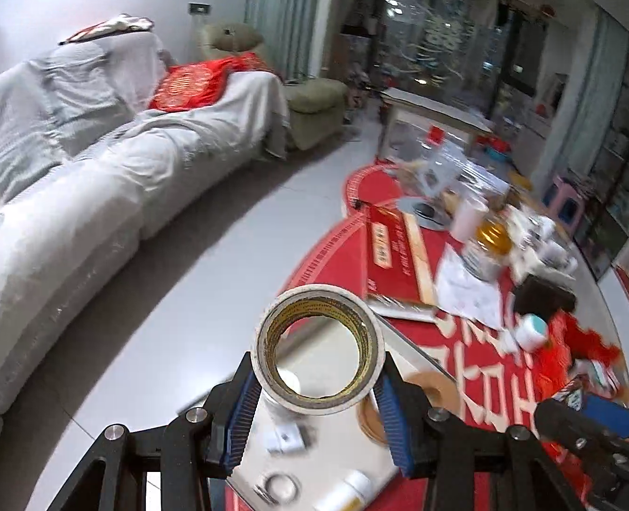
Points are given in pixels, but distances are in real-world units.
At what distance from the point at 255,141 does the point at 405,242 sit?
1009 millimetres

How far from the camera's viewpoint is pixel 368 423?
0.292 m

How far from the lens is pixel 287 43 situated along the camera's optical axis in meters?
1.986

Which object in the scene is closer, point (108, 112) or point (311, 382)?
point (311, 382)

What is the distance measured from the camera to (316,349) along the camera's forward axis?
37.1cm

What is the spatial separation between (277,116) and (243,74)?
297 mm

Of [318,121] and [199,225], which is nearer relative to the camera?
[199,225]

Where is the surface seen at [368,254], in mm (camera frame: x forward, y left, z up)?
(502, -94, 2)

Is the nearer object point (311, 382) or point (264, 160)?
point (311, 382)

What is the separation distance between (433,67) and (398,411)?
13.820ft

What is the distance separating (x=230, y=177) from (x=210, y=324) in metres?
0.964

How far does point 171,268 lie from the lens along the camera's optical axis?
995 mm

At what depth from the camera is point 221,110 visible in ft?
3.629

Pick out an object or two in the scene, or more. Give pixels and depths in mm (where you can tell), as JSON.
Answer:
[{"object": "white tape roll", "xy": [319, 347], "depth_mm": 374}, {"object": "yellow-labelled bottle", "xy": [344, 495], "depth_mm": 207}, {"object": "covered sofa", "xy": [65, 192]}, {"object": "hose clamp", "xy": [279, 486], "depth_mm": 231}]

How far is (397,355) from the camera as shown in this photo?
0.377 metres

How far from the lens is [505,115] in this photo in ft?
9.705

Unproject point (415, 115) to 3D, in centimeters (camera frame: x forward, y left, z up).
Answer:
(164.5, -64.5, 92.7)

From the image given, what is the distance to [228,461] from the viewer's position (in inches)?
2.24
